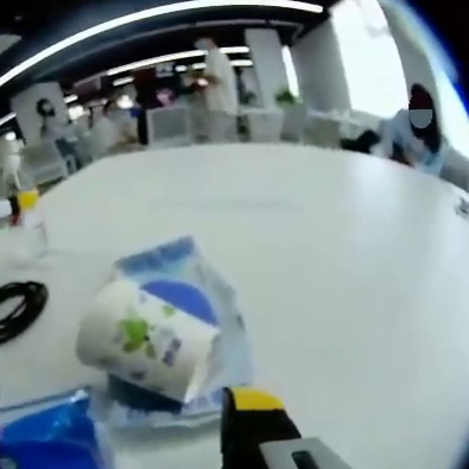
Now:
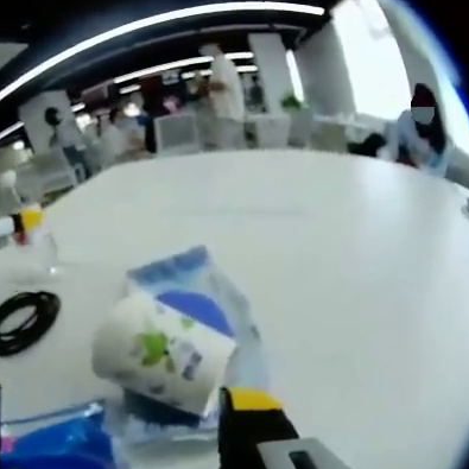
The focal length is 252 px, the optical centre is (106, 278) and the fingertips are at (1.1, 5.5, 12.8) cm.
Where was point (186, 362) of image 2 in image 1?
[166, 348]
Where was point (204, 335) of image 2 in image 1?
[187, 323]
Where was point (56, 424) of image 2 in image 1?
[43, 410]
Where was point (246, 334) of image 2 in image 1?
[231, 323]
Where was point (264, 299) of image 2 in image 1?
[251, 289]
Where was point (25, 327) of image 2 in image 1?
[14, 315]
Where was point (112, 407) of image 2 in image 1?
[97, 394]
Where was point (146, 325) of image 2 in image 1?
[129, 313]
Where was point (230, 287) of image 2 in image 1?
[217, 278]
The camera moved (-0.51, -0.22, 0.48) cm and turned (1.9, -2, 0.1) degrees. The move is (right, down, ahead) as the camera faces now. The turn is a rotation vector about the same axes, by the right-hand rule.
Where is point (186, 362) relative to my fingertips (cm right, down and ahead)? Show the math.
Same point in image 1: (166, 348)
Lens distortion: too large to triangulate
Estimated depth ≈ 13.0 cm
Right of the camera ≈ 4.5 cm
Down from the camera ≈ 4.7 cm
Offset = (right, down, depth) − fingertips = (4.5, 4.7, 13.0) − (1.1, 5.5, 12.8) = (3.4, -0.8, 0.2) cm
Between the fingers? maybe
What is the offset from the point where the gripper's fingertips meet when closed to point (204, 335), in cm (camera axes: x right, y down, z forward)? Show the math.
Same point in image 1: (187, 323)
Lens distortion: small
Without the rotation = (187, 323) rotated by (-1.9, 2, -0.1) degrees = (197, 332)
Disparity in x = 197 − 204 = -7 px, too small to triangulate
Estimated depth ≈ 14.0 cm
Right of the camera ≈ 5.9 cm
Down from the camera ≈ 3.4 cm
Offset = (right, down, depth) − fingertips = (5.9, 3.4, 14.0) − (1.1, 5.5, 12.8) = (4.8, -2.1, 1.2) cm
Between the fingers? no
